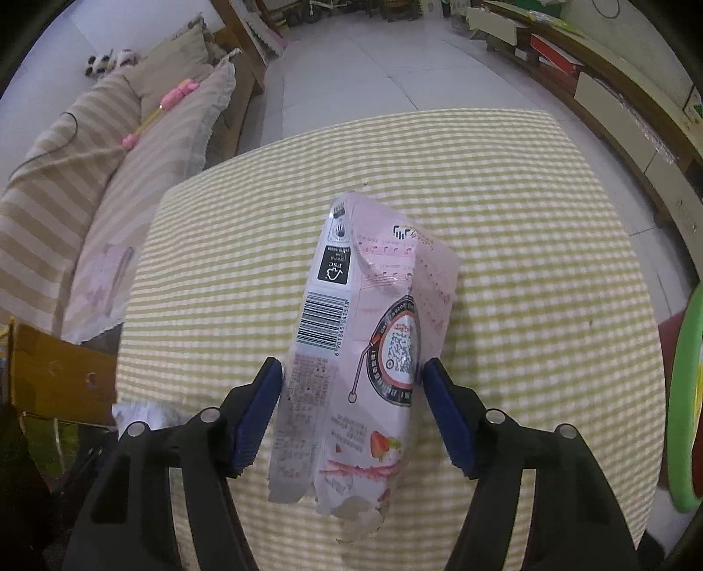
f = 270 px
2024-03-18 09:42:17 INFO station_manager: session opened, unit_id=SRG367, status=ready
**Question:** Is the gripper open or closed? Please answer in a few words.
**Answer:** Open, with its fingers apart

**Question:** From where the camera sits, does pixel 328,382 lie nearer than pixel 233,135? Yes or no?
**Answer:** yes

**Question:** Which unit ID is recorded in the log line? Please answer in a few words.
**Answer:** SRG367

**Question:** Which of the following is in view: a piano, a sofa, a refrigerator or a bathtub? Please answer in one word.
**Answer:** Sofa

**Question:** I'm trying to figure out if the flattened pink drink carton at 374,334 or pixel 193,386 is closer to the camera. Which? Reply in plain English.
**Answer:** Between the flattened pink drink carton at 374,334 and pixel 193,386, the one that comes first in depth is the flattened pink drink carton at 374,334.

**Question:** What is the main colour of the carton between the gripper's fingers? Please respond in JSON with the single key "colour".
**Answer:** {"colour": "pink"}

